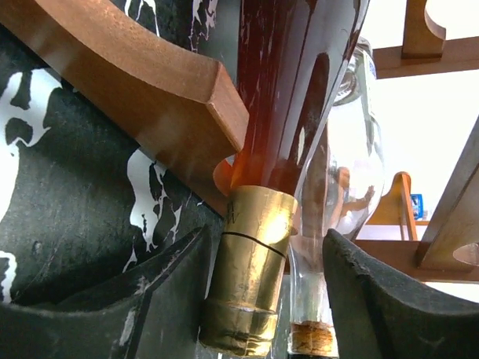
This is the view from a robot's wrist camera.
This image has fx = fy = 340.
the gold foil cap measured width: 26 mm
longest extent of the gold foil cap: 60 mm
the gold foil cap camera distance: 118 mm
